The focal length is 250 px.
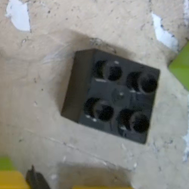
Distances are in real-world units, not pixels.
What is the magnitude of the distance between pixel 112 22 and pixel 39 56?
0.141 ft

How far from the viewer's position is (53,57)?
0.431 feet

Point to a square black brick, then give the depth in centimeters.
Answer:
(111,95), 12.4 centimeters

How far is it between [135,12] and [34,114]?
74 mm

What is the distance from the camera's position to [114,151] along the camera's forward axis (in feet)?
0.488

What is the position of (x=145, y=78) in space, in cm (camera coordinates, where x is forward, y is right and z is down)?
(13.1, 2.0, -0.8)

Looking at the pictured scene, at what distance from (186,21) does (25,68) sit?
0.091 metres

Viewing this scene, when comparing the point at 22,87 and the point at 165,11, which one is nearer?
the point at 22,87

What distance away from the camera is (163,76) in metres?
0.159

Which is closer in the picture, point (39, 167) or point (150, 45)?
point (39, 167)

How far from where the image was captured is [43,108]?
131mm

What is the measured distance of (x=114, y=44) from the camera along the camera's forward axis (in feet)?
0.479

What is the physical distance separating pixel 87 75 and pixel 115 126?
24 mm

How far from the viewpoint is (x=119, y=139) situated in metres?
0.150

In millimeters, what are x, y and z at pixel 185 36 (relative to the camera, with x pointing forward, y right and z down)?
(164, 45, -30)

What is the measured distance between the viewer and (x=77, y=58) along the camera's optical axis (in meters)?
0.131

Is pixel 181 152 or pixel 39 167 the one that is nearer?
pixel 39 167

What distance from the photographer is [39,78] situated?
0.422 feet
